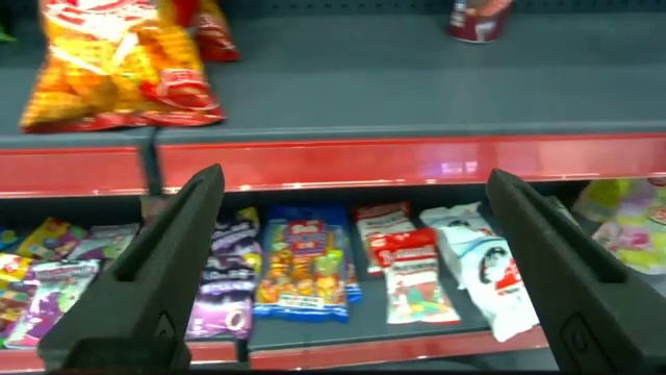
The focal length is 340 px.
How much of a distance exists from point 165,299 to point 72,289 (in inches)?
25.89

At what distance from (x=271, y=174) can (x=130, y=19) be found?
0.152 metres

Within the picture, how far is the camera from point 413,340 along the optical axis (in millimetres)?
549

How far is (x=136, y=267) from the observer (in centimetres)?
8.1

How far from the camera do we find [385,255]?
61.8 cm

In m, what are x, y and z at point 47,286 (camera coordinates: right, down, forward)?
(-0.485, 0.159, 0.586)

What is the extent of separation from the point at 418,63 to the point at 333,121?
0.487 ft

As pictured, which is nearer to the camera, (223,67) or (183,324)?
(183,324)

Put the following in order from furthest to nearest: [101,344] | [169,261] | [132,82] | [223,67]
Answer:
[223,67] > [132,82] > [169,261] > [101,344]

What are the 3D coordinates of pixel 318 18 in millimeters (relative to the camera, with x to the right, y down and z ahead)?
(-19, -238, 468)

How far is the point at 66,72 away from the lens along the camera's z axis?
0.813ft

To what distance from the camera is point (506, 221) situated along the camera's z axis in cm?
11.6

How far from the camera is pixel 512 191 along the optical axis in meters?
0.113

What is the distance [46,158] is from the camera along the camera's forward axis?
271mm

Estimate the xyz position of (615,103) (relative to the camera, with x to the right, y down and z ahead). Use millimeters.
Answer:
(258, -82, 315)

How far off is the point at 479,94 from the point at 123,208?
26.81 inches

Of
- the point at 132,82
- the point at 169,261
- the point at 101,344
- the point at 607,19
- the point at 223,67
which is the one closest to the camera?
the point at 101,344

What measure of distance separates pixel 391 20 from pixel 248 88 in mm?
247

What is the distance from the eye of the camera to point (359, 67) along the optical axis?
1.202ft

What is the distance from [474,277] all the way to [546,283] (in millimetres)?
541

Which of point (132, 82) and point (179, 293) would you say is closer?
point (179, 293)

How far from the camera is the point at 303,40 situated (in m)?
0.417

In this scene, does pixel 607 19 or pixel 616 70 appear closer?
pixel 616 70
